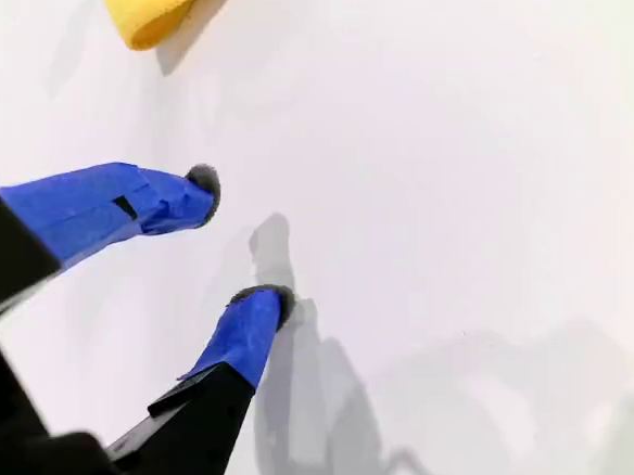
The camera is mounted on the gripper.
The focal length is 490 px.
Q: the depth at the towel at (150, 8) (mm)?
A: Depth: 189 mm.
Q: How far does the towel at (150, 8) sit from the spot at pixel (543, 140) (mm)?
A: It comes to 151 mm.
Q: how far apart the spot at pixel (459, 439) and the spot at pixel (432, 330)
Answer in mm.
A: About 29 mm apart.
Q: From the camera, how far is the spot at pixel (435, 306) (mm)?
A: Approximately 136 mm.
